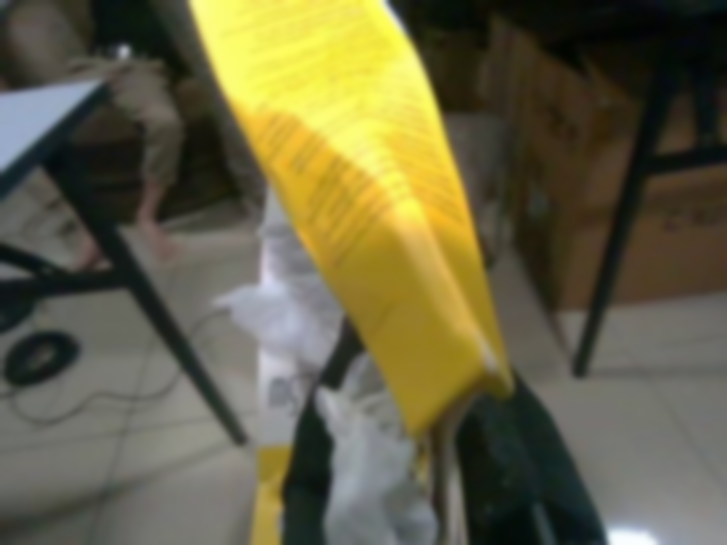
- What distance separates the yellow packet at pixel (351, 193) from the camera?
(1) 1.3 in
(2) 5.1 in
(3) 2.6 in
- (3) 2.6 in
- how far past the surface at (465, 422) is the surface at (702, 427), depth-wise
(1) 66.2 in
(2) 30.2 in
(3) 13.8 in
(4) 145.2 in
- (2) 30.2 in
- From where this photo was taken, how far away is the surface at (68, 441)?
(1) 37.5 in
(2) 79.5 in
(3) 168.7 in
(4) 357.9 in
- (1) 37.5 in
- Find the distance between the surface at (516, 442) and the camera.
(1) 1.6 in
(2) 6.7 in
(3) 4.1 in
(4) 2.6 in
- (4) 2.6 in
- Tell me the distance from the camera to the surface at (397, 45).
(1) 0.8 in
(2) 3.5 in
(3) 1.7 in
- (2) 3.5 in
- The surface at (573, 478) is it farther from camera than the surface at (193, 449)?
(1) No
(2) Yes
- (1) No
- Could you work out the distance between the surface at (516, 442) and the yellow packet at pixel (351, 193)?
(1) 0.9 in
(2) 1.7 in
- (2) 1.7 in
